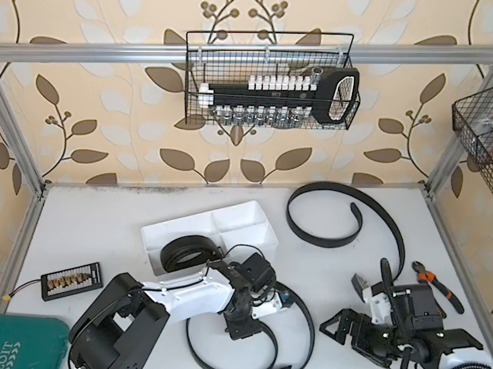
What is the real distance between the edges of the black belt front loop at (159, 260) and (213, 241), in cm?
13.8
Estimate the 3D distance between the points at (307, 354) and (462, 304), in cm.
40.0
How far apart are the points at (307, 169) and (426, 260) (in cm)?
40.3
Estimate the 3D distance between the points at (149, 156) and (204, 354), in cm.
58.0
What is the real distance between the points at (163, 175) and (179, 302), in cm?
70.8
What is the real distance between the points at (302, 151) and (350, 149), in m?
0.134
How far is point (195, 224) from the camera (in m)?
1.075
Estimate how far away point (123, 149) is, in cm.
116.4
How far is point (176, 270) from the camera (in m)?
0.966
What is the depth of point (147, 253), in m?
0.987
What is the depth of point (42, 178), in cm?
125.7
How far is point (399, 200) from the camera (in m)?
1.190
